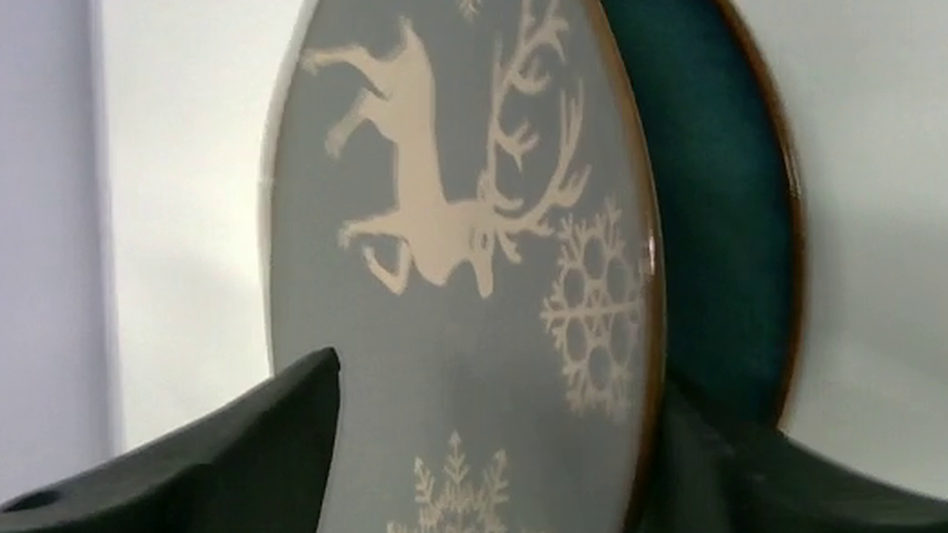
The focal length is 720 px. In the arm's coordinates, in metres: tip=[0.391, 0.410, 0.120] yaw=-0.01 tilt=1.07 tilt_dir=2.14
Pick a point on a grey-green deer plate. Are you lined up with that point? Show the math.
Grey-green deer plate: pixel (448, 284)
Spot straight below the gripper: (588, 344)
Offset right in the image ~ -0.064 m
Offset up in the image ~ 0.011 m
Image right, in the arm's axes = (cos(yaw), sin(yaw)) = (cos(-0.01), sin(-0.01)) = (1.000, -0.010)
Image up, in the arm's axes = (-sin(yaw), cos(yaw)) = (0.010, 1.000)
Move = offset right * image right + offset up * image up = -0.064 * (1.000, -0.010) + 0.011 * (0.010, 1.000) = (-0.064, 0.012) m
Target = tip + move = (0.391, 0.410) + (-0.064, 0.012) = (0.327, 0.422) m
Length of the move = sqrt((-0.064)**2 + 0.012**2) = 0.065 m
Lined up (within 0.02 m)? 0.065 >= 0.02, so no
